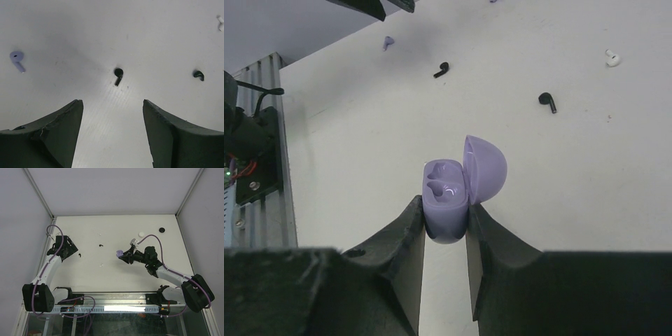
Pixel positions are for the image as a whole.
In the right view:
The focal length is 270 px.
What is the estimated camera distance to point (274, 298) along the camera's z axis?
0.03 metres

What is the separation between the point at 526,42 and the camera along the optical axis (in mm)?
435

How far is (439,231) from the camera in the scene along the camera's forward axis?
0.12 m

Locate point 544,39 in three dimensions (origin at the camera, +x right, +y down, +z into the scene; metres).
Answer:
(0.151, -0.206, 0.428)

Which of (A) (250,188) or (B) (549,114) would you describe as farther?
(A) (250,188)

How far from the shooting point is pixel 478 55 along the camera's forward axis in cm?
44.6

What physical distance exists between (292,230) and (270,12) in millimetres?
501

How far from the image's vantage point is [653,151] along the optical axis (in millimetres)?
291

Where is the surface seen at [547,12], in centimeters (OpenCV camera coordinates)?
(16.9, -27.2, 46.4)

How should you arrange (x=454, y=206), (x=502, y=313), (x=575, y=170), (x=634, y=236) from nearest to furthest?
(x=502, y=313)
(x=454, y=206)
(x=634, y=236)
(x=575, y=170)

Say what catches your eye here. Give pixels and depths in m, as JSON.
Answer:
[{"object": "open purple charging case", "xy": [446, 187], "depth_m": 0.126}]

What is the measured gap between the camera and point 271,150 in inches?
16.94

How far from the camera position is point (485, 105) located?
0.38m

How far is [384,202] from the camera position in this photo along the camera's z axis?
1.108ft

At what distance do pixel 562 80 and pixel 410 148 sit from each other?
23.1 centimetres

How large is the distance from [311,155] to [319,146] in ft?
0.06

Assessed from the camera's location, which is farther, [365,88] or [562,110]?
[365,88]

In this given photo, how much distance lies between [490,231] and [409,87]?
391mm
